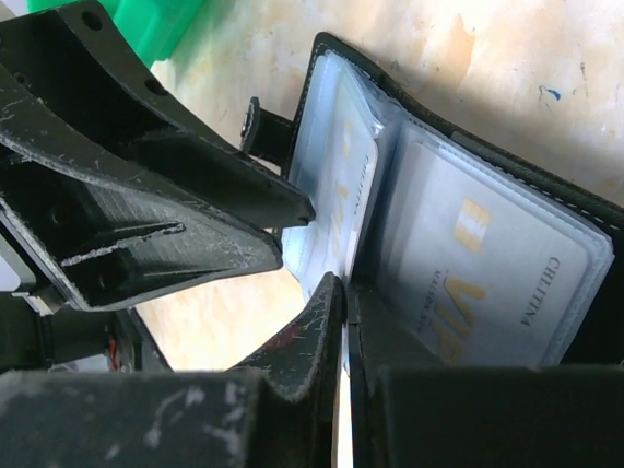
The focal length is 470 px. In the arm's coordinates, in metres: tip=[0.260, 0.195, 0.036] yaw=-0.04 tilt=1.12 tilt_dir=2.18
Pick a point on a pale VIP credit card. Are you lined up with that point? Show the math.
Pale VIP credit card: at (485, 262)
Spot straight below the gripper: (406, 273)
Error right in the picture ≈ 0.051 m
Error up in the picture ≈ 0.013 m
Picture right, in the arm's axes = (cos(yaw), sin(yaw)) = (cos(-0.04), sin(-0.04)) = (0.999, -0.040)
Picture up, in the arm's axes = (-sin(yaw), cos(yaw)) = (0.040, 0.999)
Move = error right · picture right + error up · picture up = 0.051 · (0.999, -0.040) + 0.013 · (0.040, 0.999) = (0.051, 0.011) m
Goal = tip + move = (0.260, 0.195) + (0.051, 0.011) = (0.311, 0.206) m
Distance to move = √(0.051² + 0.011²) = 0.052 m
Lined up (within 0.02 m)? 0.052 ≥ 0.02, so no
